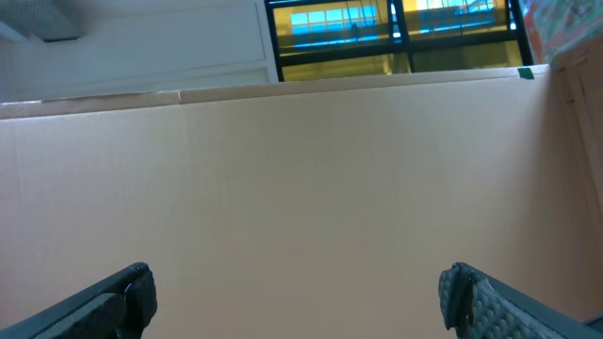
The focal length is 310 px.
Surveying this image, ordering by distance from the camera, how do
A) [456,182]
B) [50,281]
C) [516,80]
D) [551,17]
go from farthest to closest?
[551,17] > [516,80] > [456,182] > [50,281]

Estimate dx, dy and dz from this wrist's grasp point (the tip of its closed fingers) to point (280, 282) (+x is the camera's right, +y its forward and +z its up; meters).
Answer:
(-0.049, 0.604, -0.222)

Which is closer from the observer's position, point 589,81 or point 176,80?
point 589,81

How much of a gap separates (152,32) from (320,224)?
8.580 ft

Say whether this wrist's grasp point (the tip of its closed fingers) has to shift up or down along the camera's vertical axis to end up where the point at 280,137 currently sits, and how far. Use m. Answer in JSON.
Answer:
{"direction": "up", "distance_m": 0.115}

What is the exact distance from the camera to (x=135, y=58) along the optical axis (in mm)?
2544

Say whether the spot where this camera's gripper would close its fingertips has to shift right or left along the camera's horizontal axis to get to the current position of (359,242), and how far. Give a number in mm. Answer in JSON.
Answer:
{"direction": "right", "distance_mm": 140}

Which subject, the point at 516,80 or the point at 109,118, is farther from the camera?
the point at 516,80

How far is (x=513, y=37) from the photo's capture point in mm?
2782

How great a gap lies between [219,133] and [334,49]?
7.718ft

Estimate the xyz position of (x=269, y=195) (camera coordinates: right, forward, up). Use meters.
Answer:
(-0.076, 0.722, -0.059)

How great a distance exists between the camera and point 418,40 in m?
2.775

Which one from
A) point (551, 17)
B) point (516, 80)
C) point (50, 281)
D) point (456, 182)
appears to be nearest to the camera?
point (50, 281)

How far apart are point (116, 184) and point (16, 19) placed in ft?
8.685

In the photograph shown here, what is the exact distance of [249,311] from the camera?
26.74 inches

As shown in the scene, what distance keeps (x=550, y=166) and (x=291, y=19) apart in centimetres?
251.6

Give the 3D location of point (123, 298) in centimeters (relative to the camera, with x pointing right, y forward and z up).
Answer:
(-4.7, 8.0, -3.4)

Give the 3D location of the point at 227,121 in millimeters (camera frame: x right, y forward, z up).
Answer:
(-179, 733, 118)

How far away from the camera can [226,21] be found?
104.57 inches

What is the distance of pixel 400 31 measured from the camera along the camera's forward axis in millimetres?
2792

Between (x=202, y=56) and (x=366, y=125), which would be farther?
(x=202, y=56)

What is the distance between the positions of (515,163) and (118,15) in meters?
3.043

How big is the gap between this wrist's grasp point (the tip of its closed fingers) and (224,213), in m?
0.632

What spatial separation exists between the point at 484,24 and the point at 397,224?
9.562ft

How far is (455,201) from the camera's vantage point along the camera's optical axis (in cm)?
80.2

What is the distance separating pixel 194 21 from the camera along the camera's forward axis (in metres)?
2.623

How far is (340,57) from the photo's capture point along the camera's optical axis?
278.8cm
